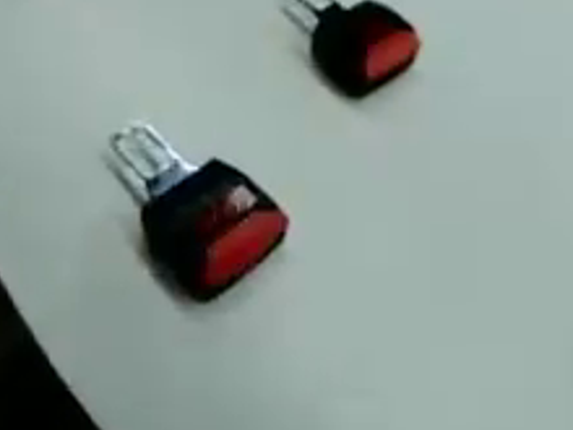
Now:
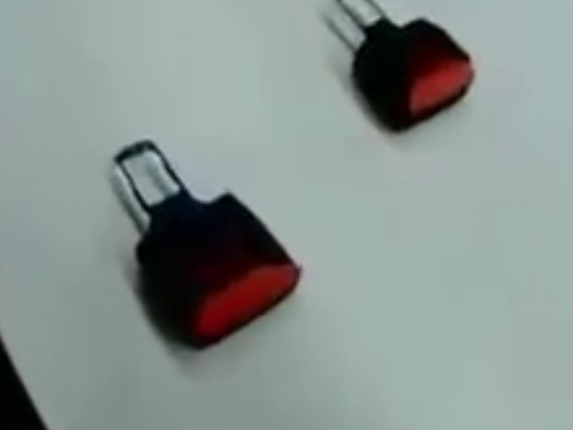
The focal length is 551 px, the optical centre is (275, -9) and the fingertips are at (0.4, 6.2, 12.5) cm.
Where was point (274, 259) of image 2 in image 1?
[265, 212]
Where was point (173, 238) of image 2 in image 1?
[171, 203]
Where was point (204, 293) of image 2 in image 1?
[204, 249]
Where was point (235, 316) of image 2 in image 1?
[235, 268]
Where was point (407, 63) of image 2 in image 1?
[359, 39]
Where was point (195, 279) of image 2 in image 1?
[195, 238]
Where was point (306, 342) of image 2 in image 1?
[300, 285]
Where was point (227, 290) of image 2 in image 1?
[225, 245]
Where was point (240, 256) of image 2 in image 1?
[234, 213]
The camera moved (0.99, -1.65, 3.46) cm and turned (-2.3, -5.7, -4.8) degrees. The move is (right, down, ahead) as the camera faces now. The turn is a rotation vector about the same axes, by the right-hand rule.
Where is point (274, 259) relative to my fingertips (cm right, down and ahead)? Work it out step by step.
Match in image 1: (265, 212)
Lens distortion: too large to triangulate
Depth: about 18.5 cm
Right of the camera: about 0.0 cm
Down from the camera: about 9.8 cm
From the fingertips = (right, down, depth) - fingertips = (0.0, 9.8, 18.5) - (0.4, 6.2, 12.5) = (-0.4, 3.6, 6.0) cm
If I closed now, would that point be between the fingertips? no
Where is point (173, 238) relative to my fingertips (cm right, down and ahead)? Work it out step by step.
Match in image 1: (171, 203)
Lens distortion: too large to triangulate
Depth: about 18.7 cm
Right of the camera: about -3.8 cm
Down from the camera: about 9.1 cm
From the fingertips = (right, down, depth) - fingertips = (-3.8, 9.1, 18.7) - (0.4, 6.2, 12.5) = (-4.2, 2.9, 6.2) cm
If I closed now, would that point be between the fingertips? no
